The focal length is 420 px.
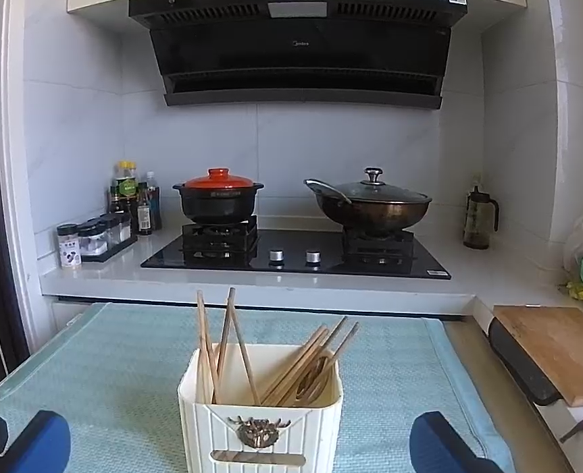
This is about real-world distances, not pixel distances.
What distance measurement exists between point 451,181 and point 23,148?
1.269 m

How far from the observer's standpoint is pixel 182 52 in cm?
113.6

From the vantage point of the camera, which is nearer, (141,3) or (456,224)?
(141,3)

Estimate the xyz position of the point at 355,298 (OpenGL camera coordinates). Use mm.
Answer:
(133, -125, -843)

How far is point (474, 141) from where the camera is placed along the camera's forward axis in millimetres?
1302

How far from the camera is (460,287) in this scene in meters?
0.866

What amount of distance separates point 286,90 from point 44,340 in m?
0.990

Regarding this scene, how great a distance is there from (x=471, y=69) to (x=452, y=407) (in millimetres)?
1150

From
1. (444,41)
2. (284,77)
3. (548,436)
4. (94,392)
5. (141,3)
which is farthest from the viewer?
(284,77)

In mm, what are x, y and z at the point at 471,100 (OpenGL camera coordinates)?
(620, 473, -1274)

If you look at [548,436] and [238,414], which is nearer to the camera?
[238,414]

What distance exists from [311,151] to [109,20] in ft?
2.564

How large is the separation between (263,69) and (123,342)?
87.0 centimetres

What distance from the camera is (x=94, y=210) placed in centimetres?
117.1

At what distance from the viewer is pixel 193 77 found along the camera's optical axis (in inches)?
47.31

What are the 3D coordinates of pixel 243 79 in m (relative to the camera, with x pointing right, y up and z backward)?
(-0.136, 0.487, -1.217)

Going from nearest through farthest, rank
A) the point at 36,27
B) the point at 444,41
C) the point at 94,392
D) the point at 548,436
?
1. the point at 548,436
2. the point at 94,392
3. the point at 36,27
4. the point at 444,41

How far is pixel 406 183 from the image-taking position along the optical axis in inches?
53.20

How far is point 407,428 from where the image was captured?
49.8cm

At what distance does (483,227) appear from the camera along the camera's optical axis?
48.18 inches

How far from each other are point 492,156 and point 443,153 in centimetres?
17.2

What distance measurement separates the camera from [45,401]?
1.644 feet

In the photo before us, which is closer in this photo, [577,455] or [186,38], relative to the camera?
[577,455]
